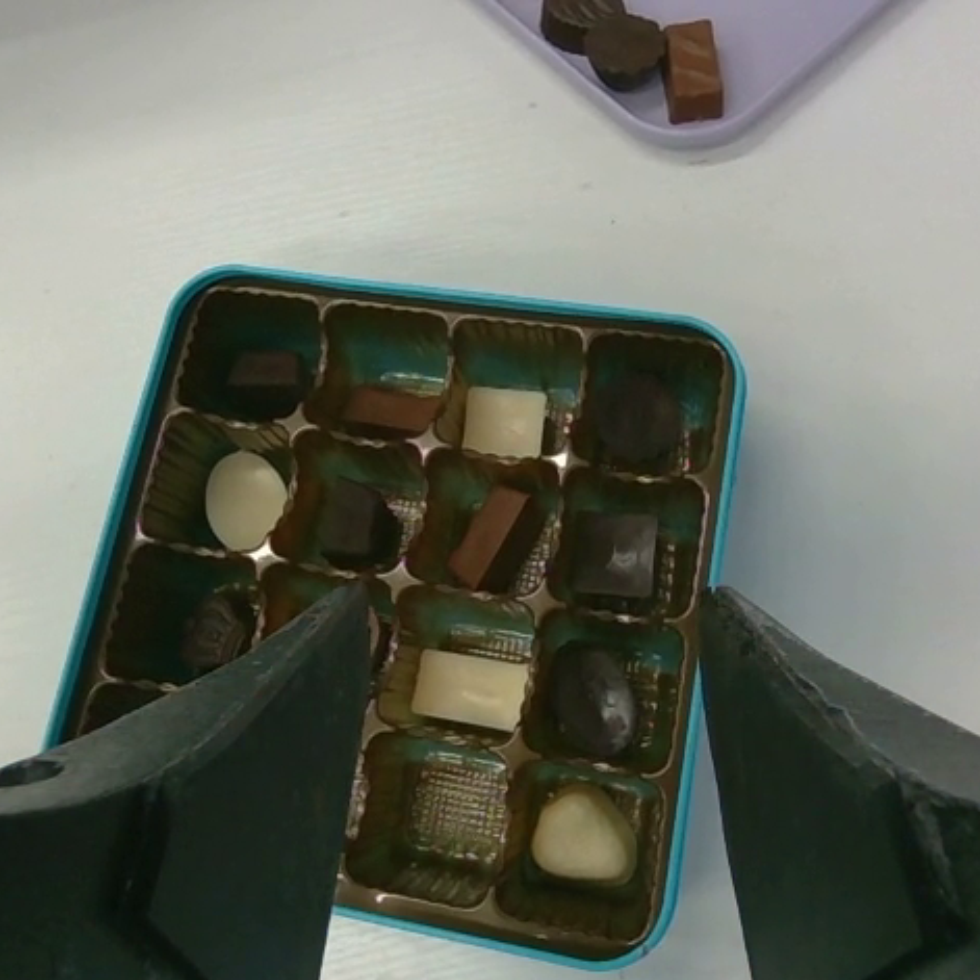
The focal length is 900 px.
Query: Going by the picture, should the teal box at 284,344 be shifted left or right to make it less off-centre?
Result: right
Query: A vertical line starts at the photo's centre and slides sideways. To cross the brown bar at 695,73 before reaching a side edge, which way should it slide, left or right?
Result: right
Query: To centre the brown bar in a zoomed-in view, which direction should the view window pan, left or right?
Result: right
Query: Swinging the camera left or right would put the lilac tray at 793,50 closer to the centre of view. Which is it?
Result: right
